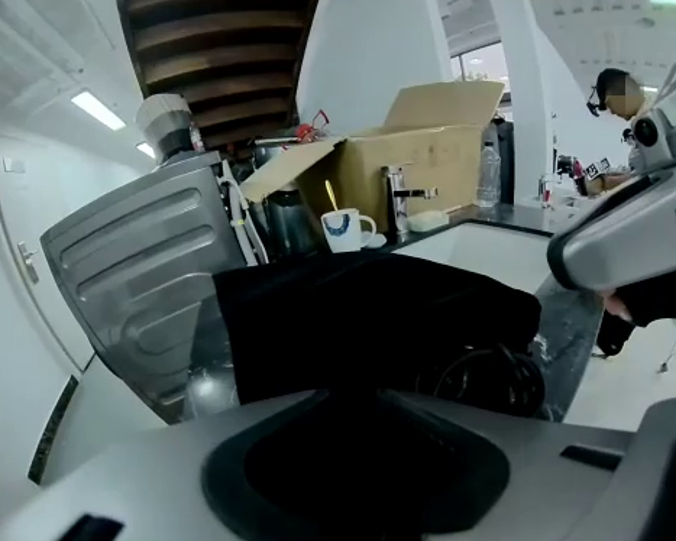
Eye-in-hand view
Give the pixel coordinates of a cardboard box. Don't guess: give "unknown" if it isn't shown.
=> [406, 156]
For the surface at [238, 159] and the surface at [285, 217], whose distance to the camera is larger?
=> The surface at [238, 159].
